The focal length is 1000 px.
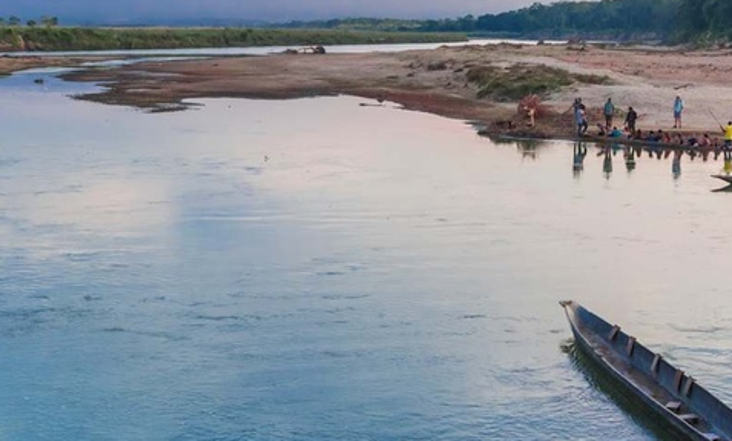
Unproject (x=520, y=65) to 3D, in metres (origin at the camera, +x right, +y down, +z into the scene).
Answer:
(10.61, -10.63, 68.29)

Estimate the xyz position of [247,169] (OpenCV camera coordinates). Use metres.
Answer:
(-4.26, -1.83, 35.95)

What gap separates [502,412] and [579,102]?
3203 cm

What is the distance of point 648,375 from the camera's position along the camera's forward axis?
15830 millimetres

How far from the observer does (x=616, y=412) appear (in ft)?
50.7

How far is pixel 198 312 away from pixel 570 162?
23558 mm

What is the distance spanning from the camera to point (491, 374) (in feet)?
55.0

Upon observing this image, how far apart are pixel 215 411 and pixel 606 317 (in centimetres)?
851

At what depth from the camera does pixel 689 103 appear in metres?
51.9

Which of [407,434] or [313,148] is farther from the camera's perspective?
[313,148]

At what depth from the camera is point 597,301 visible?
20.8 meters

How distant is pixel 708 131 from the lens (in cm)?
4496

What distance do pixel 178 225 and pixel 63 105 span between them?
35.7 metres

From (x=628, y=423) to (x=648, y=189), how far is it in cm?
1991

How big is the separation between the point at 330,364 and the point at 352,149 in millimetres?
25457

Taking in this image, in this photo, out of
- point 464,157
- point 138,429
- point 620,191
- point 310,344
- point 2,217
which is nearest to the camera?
point 138,429

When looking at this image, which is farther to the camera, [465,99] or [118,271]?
[465,99]

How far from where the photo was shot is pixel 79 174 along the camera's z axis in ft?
114

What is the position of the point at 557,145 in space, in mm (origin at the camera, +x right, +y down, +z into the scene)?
(8445, -3327, 44160)

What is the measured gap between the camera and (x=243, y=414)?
14800 mm

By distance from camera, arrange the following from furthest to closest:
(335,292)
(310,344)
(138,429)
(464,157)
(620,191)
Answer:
(464,157) > (620,191) > (335,292) > (310,344) > (138,429)

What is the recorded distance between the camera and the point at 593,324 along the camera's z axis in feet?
58.3
